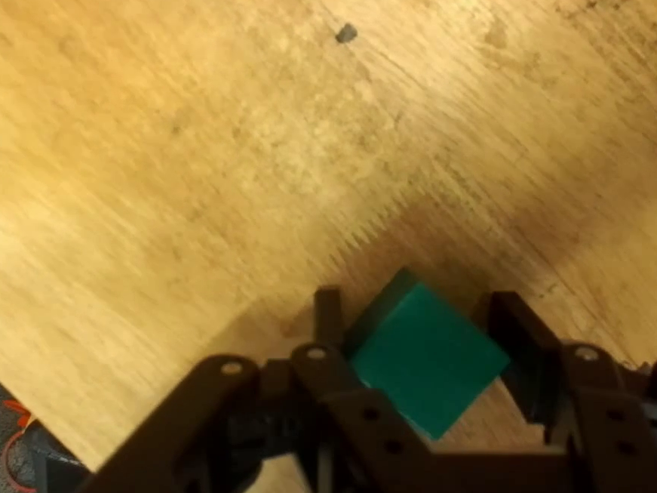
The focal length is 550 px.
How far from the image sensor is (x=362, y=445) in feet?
0.29

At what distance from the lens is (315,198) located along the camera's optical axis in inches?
6.53

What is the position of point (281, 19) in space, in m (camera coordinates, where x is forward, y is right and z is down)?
(0.161, -0.014, -0.066)

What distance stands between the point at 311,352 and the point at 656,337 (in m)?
0.12

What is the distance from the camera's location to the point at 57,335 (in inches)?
6.58

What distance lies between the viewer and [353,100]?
0.16 meters

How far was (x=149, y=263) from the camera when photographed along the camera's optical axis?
0.544 feet

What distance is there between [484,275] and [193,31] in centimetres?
11.3

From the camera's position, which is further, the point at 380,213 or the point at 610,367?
the point at 380,213

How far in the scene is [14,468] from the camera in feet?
3.45

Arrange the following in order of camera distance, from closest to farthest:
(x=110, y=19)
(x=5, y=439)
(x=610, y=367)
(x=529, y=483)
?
(x=529, y=483) < (x=610, y=367) < (x=110, y=19) < (x=5, y=439)

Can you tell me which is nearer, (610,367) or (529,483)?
(529,483)

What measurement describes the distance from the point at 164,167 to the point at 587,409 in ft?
0.41

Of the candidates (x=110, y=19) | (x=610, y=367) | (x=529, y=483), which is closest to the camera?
(x=529, y=483)

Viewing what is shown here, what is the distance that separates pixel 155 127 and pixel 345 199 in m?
0.06

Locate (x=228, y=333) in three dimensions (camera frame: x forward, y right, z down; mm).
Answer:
(169, -31, 27)

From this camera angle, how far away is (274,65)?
162 millimetres

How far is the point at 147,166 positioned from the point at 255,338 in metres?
0.06

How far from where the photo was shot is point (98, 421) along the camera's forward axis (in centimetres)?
17.0

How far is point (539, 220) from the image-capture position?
0.556 feet

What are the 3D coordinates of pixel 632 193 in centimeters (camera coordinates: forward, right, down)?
(17.0, 9.2, -1.6)

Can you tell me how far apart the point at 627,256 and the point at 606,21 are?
70 millimetres

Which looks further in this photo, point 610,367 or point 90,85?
point 90,85
